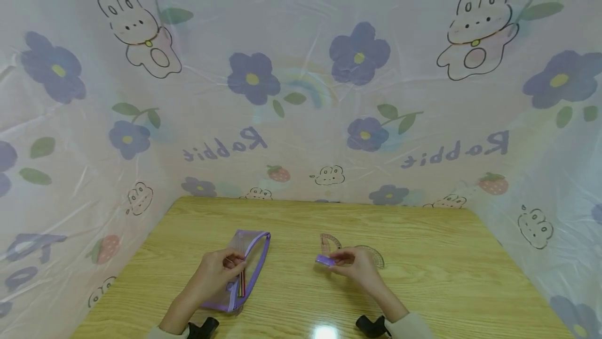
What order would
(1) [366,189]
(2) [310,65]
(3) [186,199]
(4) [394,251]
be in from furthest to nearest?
(3) [186,199]
(1) [366,189]
(4) [394,251]
(2) [310,65]

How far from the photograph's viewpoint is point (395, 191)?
0.68 metres

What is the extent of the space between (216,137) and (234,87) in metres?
0.16

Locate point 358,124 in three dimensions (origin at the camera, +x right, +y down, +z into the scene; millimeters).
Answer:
(144, -120, 534)

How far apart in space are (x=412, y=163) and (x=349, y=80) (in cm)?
30.1

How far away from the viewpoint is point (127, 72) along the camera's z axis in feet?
1.54

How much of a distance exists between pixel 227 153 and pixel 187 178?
20.8 centimetres

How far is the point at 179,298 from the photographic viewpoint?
387 mm

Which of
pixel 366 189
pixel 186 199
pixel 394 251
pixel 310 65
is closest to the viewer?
pixel 310 65

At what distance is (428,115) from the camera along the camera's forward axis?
1.638 feet

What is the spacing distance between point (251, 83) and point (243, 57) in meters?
0.06

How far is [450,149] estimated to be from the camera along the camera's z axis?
568 mm

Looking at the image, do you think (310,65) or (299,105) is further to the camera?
(299,105)

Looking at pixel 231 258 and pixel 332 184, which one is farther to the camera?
pixel 332 184

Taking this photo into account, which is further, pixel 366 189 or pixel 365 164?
pixel 366 189

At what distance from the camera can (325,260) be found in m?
0.52

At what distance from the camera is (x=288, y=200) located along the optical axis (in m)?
0.76

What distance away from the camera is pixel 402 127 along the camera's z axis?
525mm

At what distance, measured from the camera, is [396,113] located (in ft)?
1.64

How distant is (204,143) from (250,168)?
0.15m

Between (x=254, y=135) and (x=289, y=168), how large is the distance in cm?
15.2

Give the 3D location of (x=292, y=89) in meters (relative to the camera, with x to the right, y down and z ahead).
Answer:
(-0.016, -0.189, 0.475)

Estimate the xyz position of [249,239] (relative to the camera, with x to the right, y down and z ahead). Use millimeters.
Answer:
(-142, 221, 622)
